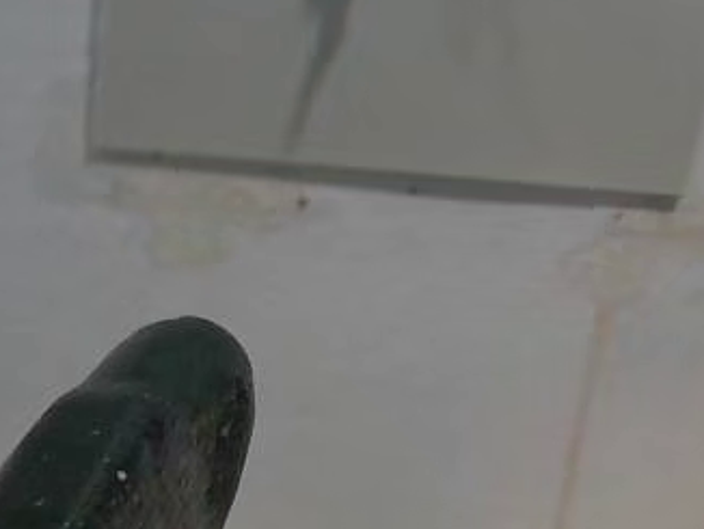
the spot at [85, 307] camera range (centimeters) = 41
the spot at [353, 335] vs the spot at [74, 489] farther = spot at [353, 335]
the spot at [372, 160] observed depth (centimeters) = 41
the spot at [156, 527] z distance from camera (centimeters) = 7
